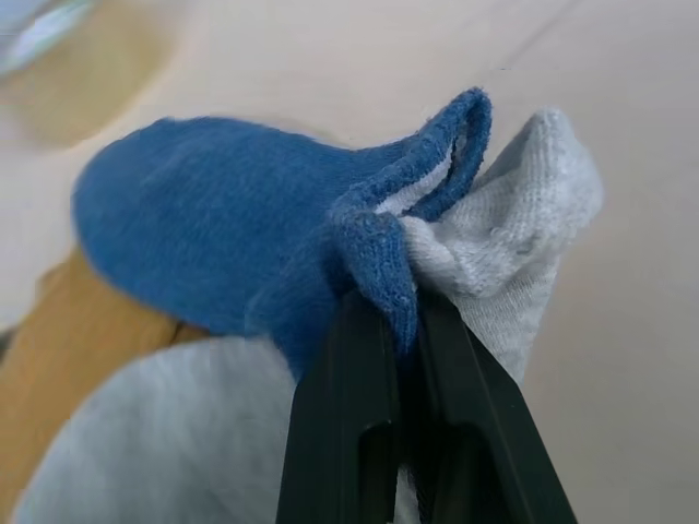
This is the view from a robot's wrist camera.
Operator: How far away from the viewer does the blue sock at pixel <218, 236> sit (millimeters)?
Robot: About 134 mm from the camera.
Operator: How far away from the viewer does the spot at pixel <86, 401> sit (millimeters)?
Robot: About 128 mm from the camera.
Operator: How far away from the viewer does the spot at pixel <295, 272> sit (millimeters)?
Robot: About 97 mm from the camera.
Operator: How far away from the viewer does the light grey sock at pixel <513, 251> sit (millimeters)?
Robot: About 79 mm from the camera.
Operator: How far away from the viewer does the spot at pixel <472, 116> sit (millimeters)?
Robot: About 99 mm from the camera.
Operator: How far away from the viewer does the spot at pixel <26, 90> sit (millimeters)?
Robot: About 248 mm from the camera.
